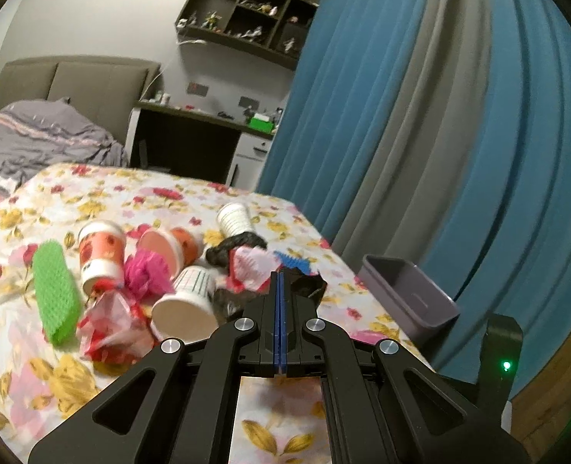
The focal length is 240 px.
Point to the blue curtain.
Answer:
(513, 136)

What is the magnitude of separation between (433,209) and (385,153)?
0.731 feet

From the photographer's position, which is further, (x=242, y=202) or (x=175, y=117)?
(x=175, y=117)

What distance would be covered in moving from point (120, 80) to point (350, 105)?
1.576 m

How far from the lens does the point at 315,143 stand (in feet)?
3.360

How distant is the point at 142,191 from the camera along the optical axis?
48.5 centimetres

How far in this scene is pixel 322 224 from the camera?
86.3cm

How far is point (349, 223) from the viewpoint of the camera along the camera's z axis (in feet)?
2.466

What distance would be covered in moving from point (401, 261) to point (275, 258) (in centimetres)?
44.4

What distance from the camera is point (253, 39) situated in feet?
4.425

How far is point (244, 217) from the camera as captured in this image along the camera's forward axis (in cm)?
43.5

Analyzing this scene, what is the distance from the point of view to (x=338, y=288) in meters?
0.443

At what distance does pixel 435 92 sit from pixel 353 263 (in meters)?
0.612

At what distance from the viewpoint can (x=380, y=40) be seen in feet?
2.159

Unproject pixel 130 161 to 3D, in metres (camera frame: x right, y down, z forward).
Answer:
(-0.983, -0.434, 1.196)

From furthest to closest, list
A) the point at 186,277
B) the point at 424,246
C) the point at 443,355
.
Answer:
the point at 424,246
the point at 443,355
the point at 186,277

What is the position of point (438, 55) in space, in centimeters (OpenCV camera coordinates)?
(47.9, -53.1, 44.4)

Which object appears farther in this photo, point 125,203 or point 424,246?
point 424,246
